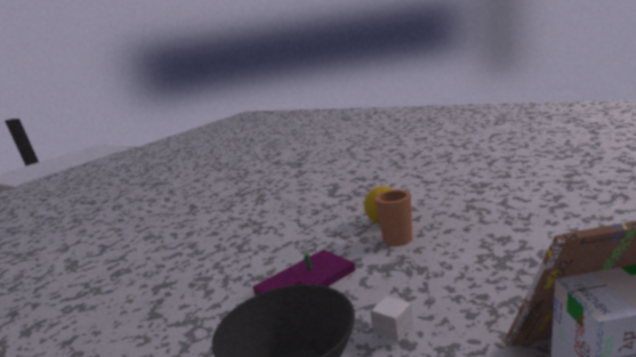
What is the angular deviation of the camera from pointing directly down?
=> 72 degrees
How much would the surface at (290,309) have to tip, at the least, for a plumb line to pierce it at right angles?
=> 61 degrees
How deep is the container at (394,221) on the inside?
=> 4.0 cm
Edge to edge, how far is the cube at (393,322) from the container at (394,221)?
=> 11.6 cm
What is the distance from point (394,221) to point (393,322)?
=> 14.5 cm
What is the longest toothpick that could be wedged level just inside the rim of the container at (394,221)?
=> 2.7 cm
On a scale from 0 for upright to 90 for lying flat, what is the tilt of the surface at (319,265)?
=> 90 degrees
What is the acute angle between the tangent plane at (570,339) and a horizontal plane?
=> 90 degrees
